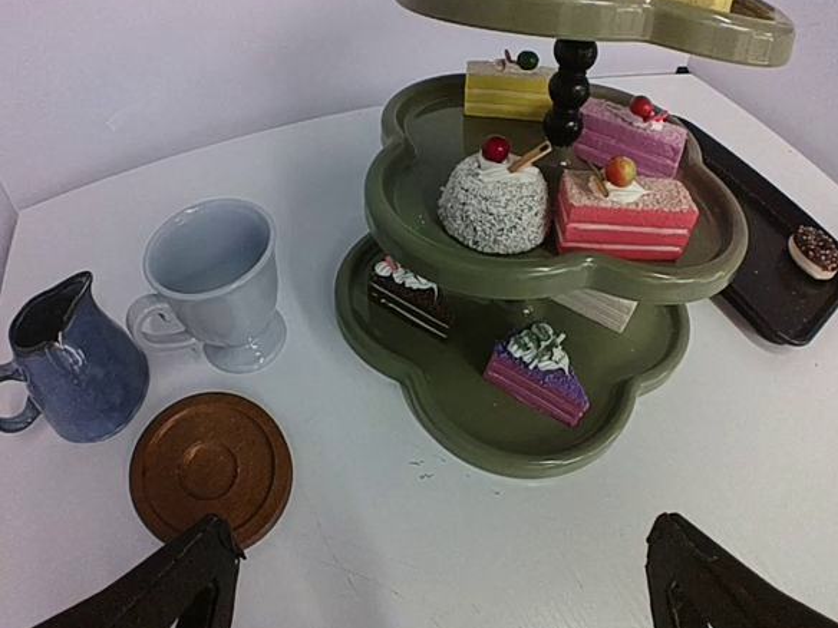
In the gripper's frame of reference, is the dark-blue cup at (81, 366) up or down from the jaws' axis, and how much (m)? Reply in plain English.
The up/down move of the end effector in its own frame that lines it up with the dark-blue cup at (81, 366) is 0.058 m down.
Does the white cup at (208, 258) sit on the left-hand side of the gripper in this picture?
Yes
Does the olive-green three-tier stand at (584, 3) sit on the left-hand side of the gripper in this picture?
No
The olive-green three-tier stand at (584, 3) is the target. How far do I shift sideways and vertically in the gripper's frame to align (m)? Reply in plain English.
Shift 0.046 m to the right and 0.117 m up.
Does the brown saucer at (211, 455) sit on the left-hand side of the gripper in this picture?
Yes
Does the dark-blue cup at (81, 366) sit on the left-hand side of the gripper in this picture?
Yes
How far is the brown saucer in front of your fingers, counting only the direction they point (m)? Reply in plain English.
About 0.142 m along the axis.
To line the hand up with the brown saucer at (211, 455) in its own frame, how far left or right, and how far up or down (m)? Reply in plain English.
The alignment correction needed for the brown saucer at (211, 455) in the tool frame is 0.148 m to the left and 0.120 m down.
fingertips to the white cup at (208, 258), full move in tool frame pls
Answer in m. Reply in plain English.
In the tool frame, the offset from the fingertips to the white cup at (208, 258) is 0.164 m to the left, 0.021 m down and 0.229 m forward.
